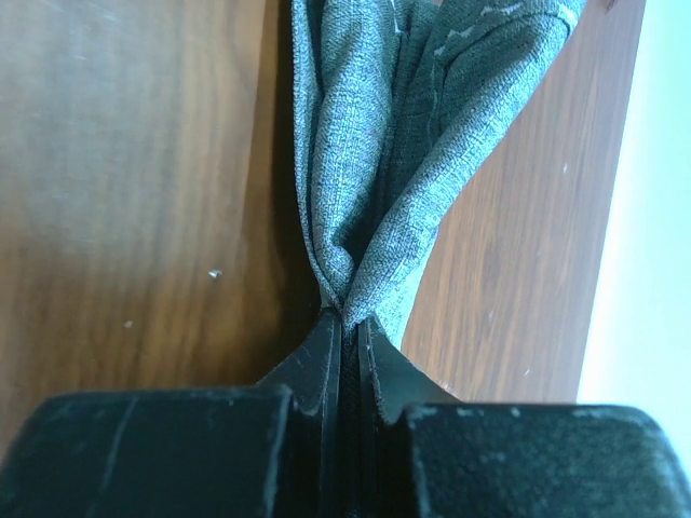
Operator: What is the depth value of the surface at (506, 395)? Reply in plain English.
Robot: The estimated depth of the surface at (506, 395) from the camera is 35.7 cm.
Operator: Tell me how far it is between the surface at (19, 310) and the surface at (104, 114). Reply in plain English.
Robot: The real-world distance between the surface at (19, 310) and the surface at (104, 114) is approximately 5.5 cm.
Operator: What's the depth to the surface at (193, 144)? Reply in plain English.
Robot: The surface at (193, 144) has a depth from the camera of 13.3 cm.
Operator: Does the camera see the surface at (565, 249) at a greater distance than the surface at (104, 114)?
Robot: Yep
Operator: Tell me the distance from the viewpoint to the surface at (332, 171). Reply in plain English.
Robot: From the viewpoint of this photo, the surface at (332, 171) is 13.8 cm away.
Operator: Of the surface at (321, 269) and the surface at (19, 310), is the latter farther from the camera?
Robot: Nope
